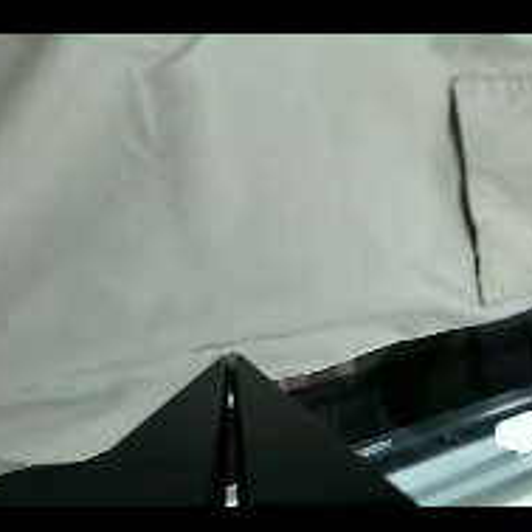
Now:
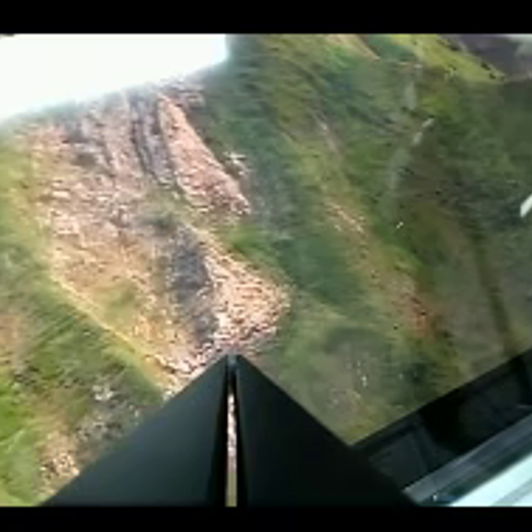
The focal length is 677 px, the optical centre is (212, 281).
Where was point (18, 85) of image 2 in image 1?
out of view
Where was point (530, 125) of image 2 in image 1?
out of view
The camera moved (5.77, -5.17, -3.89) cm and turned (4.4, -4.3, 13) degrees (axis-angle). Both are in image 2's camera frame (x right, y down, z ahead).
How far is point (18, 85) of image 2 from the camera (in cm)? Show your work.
Match in image 1: out of view, so can't triangulate
Estimated depth ≈ 35.0 cm
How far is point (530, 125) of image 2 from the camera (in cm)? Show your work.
Match in image 1: out of view, so can't triangulate
Estimated depth ≈ 46.4 cm
